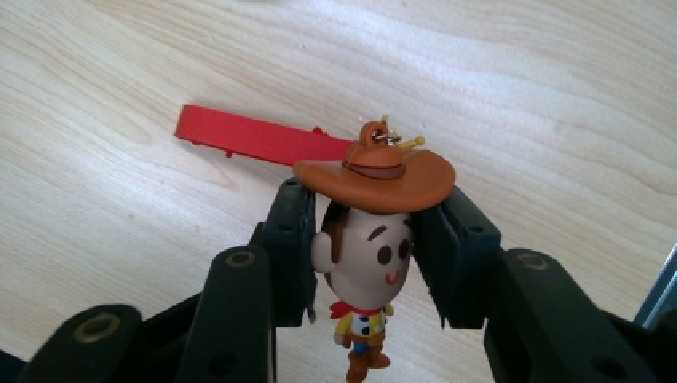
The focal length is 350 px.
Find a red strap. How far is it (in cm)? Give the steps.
Location: (273, 142)
Edges: (259, 158), (266, 122)
Span in the image = sqrt((266 - 259)^2 + (158 - 122)^2) = 37 px
Physical span ≈ 1.8 cm
Depth = focal length * physical span / span in the image = 350 * 1.8 / 37 = 17.0 cm
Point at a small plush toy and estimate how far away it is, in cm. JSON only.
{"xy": [388, 181], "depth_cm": 8.8}
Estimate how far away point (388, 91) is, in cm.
17.9
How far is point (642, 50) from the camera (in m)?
0.181
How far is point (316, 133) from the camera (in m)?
0.170
